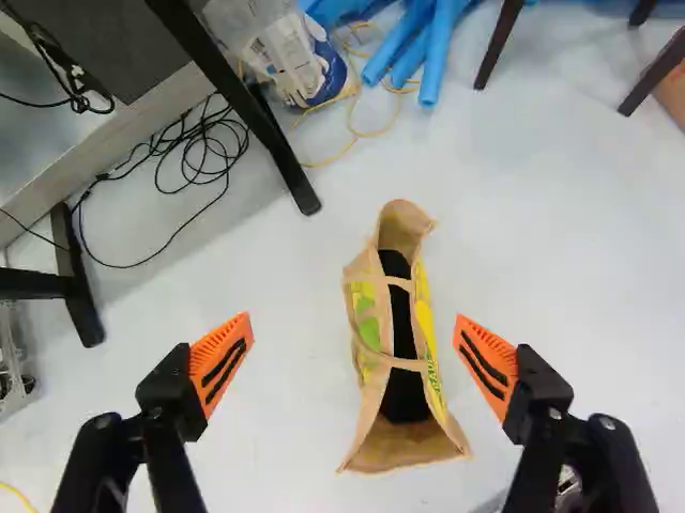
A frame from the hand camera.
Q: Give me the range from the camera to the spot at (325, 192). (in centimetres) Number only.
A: 83.3
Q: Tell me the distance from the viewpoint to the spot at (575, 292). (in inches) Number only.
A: 27.0
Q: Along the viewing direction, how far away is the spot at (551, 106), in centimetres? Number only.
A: 76.5
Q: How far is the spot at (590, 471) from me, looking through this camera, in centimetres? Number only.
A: 9.8
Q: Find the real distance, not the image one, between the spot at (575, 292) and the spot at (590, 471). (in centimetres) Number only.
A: 77.7
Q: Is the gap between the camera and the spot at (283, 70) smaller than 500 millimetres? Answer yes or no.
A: No
